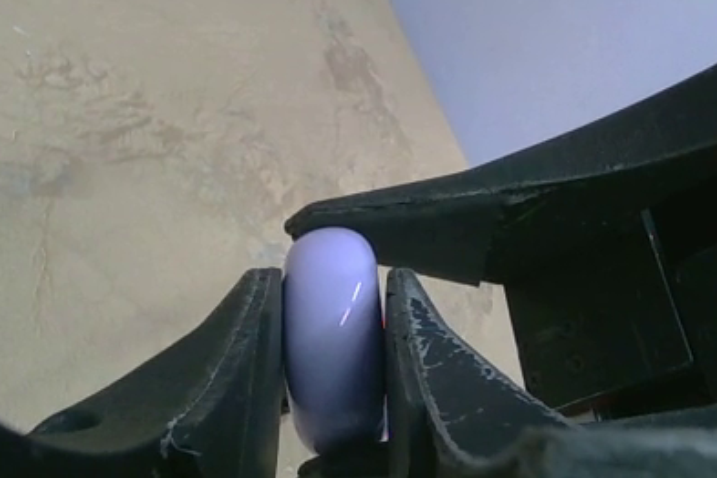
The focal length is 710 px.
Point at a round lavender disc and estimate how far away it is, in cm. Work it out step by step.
Location: (332, 320)
Edges: (328, 228), (337, 447)
Size in the image = sqrt((337 - 328)^2 + (447 - 228)^2) = 219 px
True size ≈ 4.3 cm
Distance from the camera = focal length * true size / size in the image = 710 * 4.3 / 219 = 13.9 cm
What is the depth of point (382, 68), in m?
0.66
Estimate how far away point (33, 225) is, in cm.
30.6
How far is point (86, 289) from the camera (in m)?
0.31
